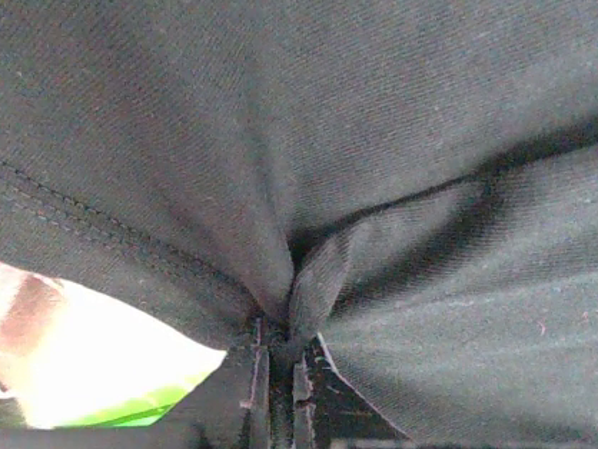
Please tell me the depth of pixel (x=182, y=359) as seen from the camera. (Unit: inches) 6.5 in
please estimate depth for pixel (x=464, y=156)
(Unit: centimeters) 11.3 cm
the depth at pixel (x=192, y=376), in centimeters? 17.2 cm
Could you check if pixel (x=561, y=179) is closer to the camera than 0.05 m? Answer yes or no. no
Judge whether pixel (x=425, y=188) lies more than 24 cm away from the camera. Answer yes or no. no
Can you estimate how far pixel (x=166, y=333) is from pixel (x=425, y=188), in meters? 0.085 m
